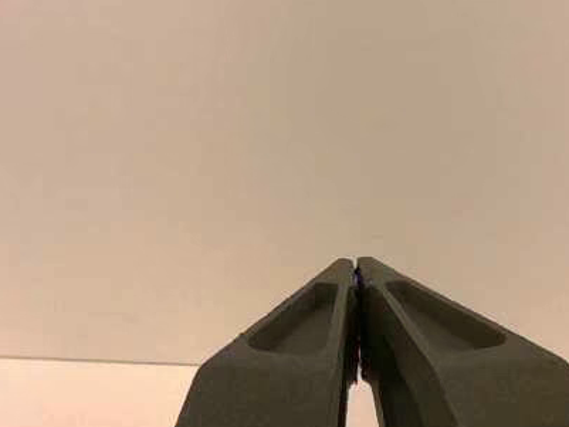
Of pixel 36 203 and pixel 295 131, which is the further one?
pixel 36 203

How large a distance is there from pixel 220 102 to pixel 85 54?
5.42 inches

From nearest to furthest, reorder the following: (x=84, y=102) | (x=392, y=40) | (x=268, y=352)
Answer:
(x=268, y=352) < (x=392, y=40) < (x=84, y=102)

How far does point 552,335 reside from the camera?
0.65 metres

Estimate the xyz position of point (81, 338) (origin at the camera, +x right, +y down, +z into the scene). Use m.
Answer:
(-0.232, 0.143, 0.716)

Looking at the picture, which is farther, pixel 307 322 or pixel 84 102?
pixel 84 102

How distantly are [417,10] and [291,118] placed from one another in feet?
0.51

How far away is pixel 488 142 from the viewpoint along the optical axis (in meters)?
0.58

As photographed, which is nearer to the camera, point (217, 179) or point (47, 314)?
point (217, 179)

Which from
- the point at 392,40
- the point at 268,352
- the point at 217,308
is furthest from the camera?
the point at 217,308

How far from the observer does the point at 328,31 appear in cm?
55.5

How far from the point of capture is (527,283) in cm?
63.1

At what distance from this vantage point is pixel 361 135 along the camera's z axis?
589mm

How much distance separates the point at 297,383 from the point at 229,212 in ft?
1.82

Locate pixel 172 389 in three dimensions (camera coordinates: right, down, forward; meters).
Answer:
(-0.122, 0.194, 0.687)

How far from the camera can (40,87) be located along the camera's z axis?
23.76 inches

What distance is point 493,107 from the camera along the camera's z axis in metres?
0.57

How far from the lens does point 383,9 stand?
54.4 cm

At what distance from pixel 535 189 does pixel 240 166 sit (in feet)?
0.98

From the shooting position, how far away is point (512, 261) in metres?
0.62

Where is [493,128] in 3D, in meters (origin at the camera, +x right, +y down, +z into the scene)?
(0.204, -0.083, 0.574)

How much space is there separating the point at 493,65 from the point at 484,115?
0.158 feet

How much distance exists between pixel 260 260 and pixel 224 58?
0.21 meters
